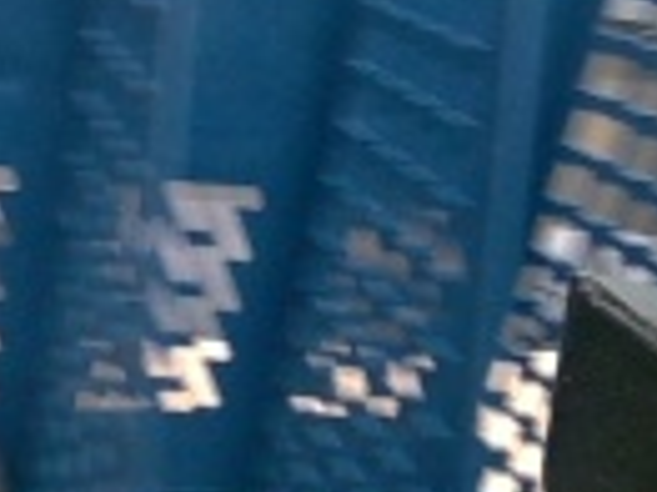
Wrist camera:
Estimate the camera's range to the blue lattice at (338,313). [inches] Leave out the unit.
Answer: 13.5
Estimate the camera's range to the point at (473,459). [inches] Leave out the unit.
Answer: 10.8
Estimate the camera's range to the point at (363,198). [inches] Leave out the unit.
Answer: 13.1
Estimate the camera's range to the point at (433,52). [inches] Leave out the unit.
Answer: 11.9
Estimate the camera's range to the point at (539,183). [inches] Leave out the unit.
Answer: 15.5
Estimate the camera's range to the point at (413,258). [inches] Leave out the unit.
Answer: 11.9
